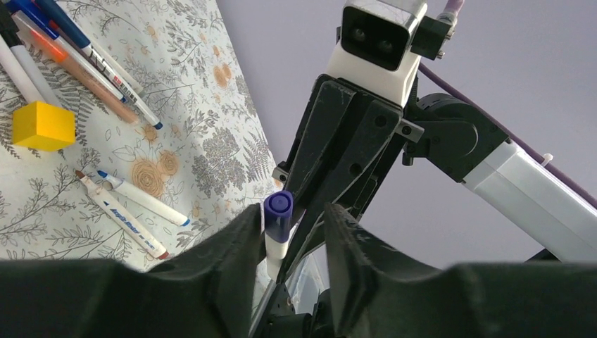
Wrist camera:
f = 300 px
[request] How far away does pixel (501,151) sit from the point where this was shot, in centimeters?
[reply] The camera is 26.4 cm from pixel (501,151).
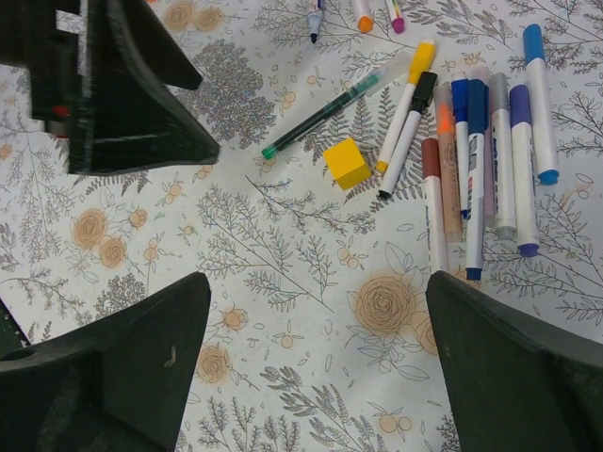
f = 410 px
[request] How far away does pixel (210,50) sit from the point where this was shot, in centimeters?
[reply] The camera is 40.6 cm from pixel (210,50).
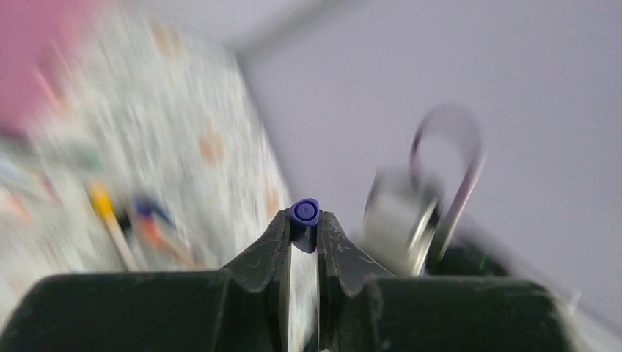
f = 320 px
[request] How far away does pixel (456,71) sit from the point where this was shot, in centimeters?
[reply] The camera is 65.4 cm from pixel (456,71).
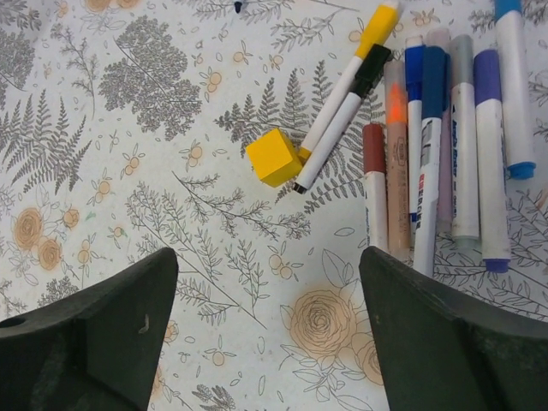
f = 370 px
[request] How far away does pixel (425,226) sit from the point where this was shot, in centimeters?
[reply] The camera is 19.7 cm from pixel (425,226).
